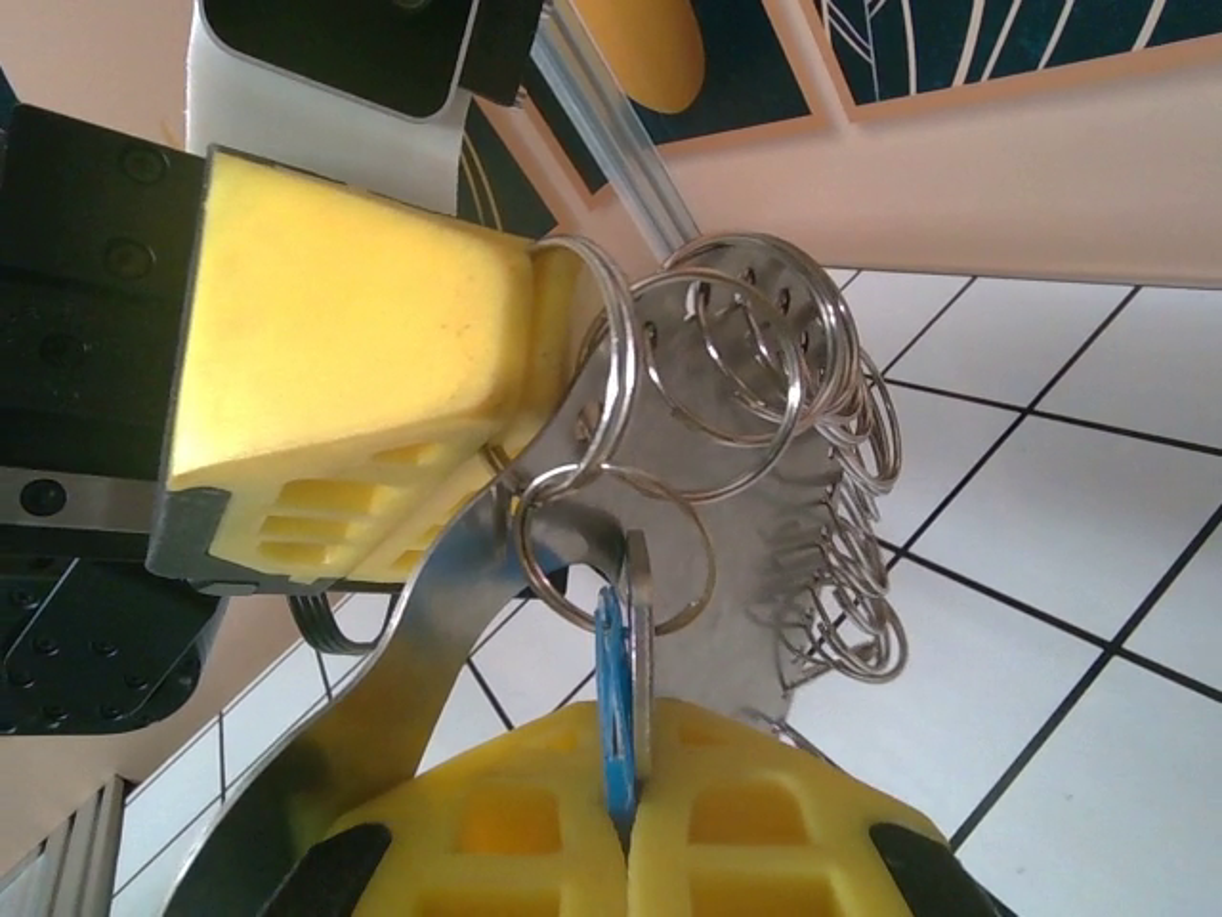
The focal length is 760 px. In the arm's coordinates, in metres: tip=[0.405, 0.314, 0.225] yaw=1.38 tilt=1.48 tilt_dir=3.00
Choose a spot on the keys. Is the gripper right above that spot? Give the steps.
Keys: pixel (611, 660)
Where the gripper would land: (627, 745)
Error right in the image ≈ 0.009 m, after correcting for the viewing angle (in raw pixels, the point is left of the landing spot)
Error up in the image ≈ -0.005 m, after correcting for the viewing angle (in raw pixels, the point is above the landing spot)
Image right, in the arm's axes = (cos(yaw), sin(yaw)) = (cos(1.38), sin(1.38)) = (0.190, 0.982)
Image up, in the arm's axes = (-sin(yaw), cos(yaw)) = (-0.982, 0.190)
Move = error right × image right + error up × image up = 0.009 × (0.190, 0.982) + (-0.005) × (-0.982, 0.190) = (0.007, 0.008) m
Target = tip + move = (0.405, 0.314) + (0.007, 0.008) = (0.412, 0.322) m
Length of the move = √(0.007² + 0.008²) = 0.011 m
Lined up (within 0.02 m)? 0.011 < 0.02, so yes
